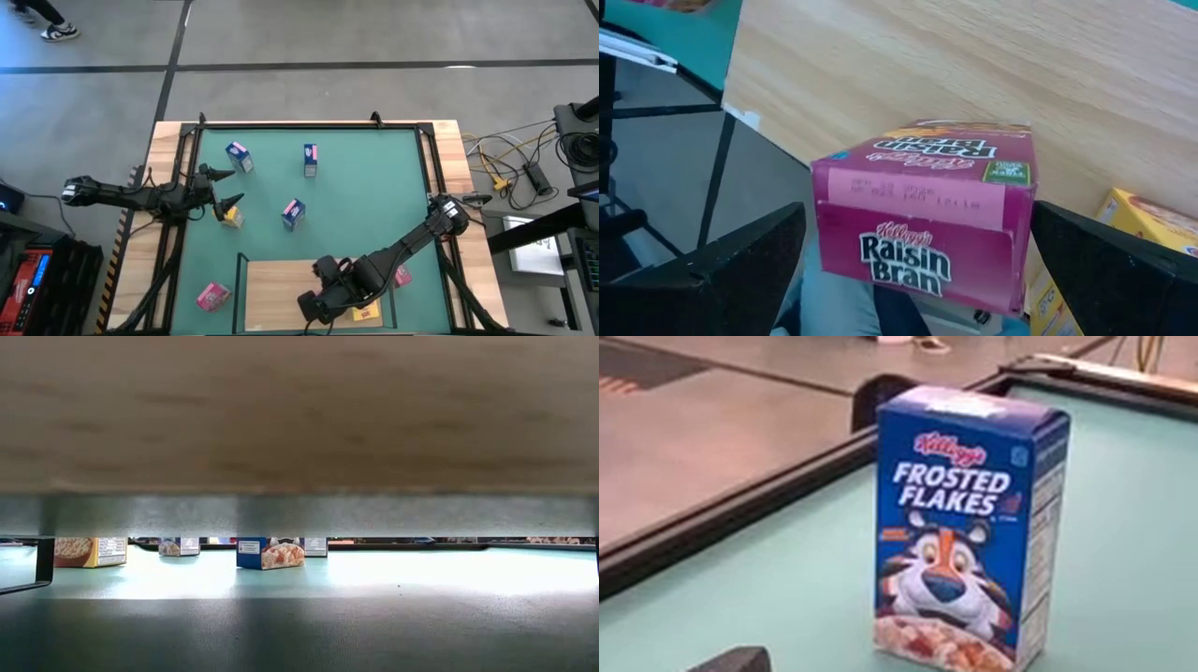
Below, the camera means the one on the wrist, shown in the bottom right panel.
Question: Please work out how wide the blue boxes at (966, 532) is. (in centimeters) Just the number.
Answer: 8.1

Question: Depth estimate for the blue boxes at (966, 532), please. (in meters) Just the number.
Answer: 0.359

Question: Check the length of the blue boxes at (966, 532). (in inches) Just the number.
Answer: 5.0

